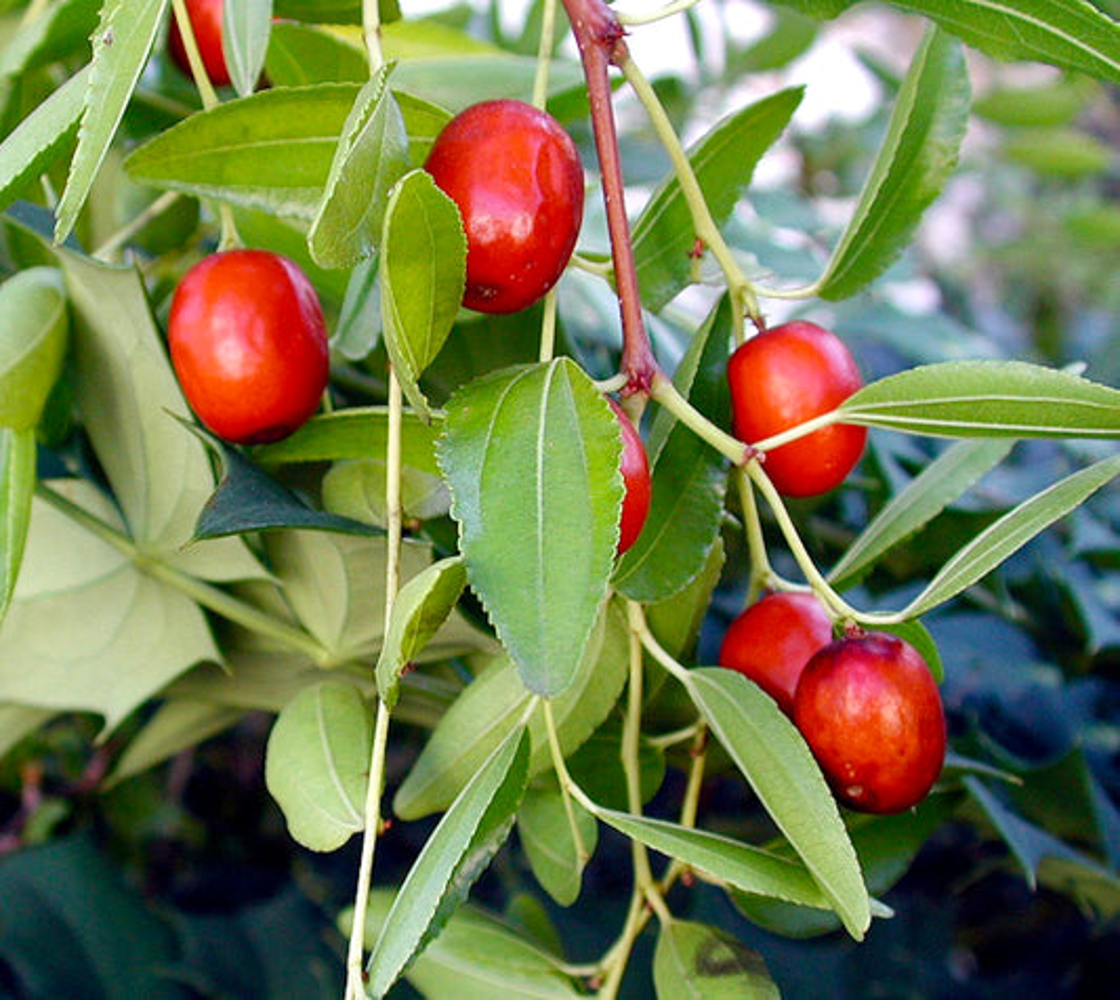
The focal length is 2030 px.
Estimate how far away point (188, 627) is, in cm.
30.6
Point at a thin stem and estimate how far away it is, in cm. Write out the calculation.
Position in the image: (190, 582)
Endpoints: (36, 492), (328, 662)
Size in the image = √((328 - 36)² + (662 - 492)²) = 338 px
Real size ≈ 5.0 cm
Distance from the camera = focal length × real size / size in the image = 2030 × 5.0 / 338 = 30.0 cm
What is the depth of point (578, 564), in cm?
22.1
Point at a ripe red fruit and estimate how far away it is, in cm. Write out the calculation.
Position in the image: (511, 200)
Endpoints: (499, 101), (522, 307)
Size in the image = √((522 - 499)² + (307 - 101)²) = 207 px
Real size ≈ 2.4 cm
Distance from the camera = focal length × real size / size in the image = 2030 × 2.4 / 207 = 23.5 cm
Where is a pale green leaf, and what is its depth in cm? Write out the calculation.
Position in the image: (784, 784)
Endpoints: (713, 669), (868, 923)
Size in the image = √((868 - 713)² + (923 - 669)²) = 298 px
Real size ≈ 3.5 cm
Distance from the camera = focal length × real size / size in the image = 2030 × 3.5 / 298 = 23.8 cm
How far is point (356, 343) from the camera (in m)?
0.288
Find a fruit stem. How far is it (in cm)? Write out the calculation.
Position in the image: (696, 202)
Endpoints: (627, 53), (757, 324)
Size in the image = √((757 - 627)² + (324 - 53)²) = 301 px
Real size ≈ 3.9 cm
Distance from the camera = focal length × real size / size in the image = 2030 × 3.9 / 301 = 26.3 cm
